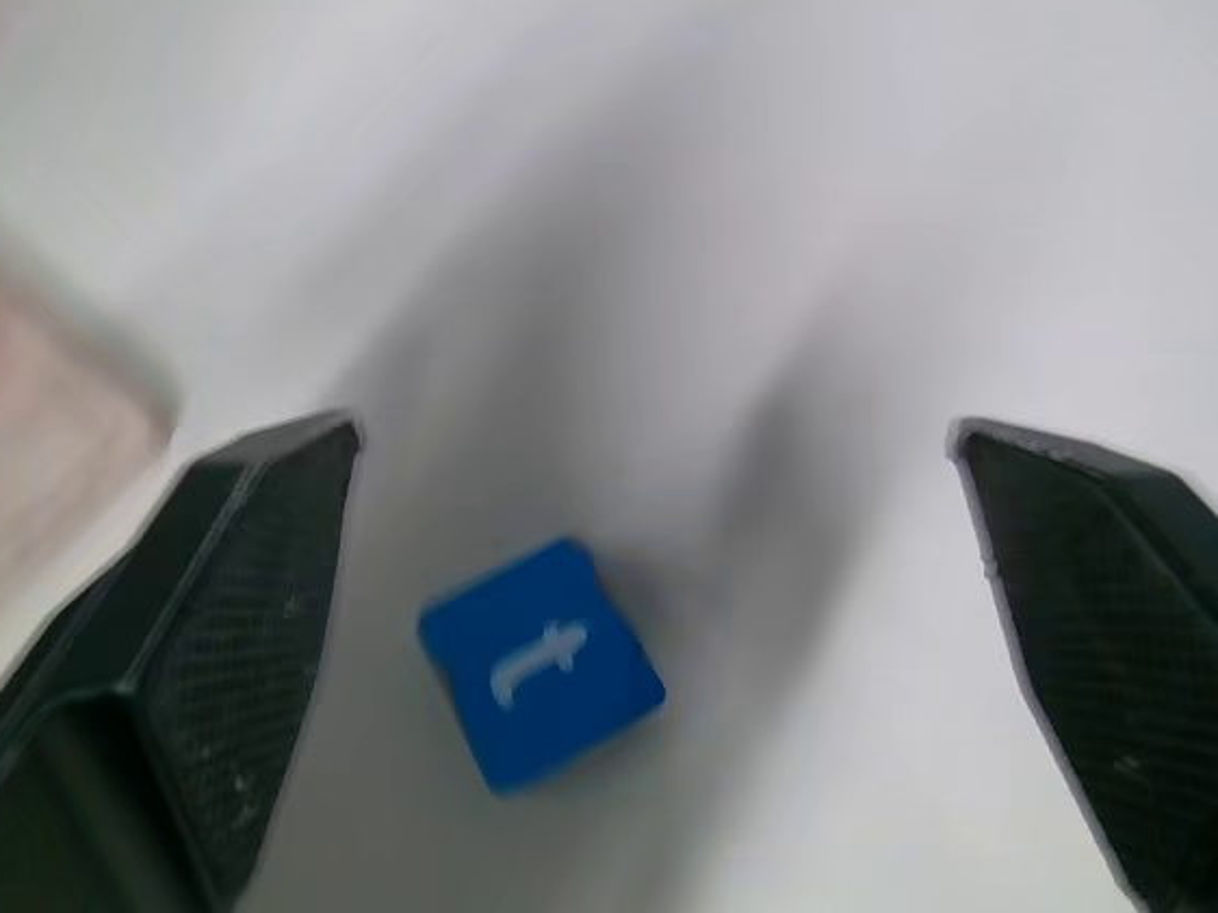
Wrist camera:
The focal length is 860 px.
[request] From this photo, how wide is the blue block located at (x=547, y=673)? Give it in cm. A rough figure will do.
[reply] 3 centimeters
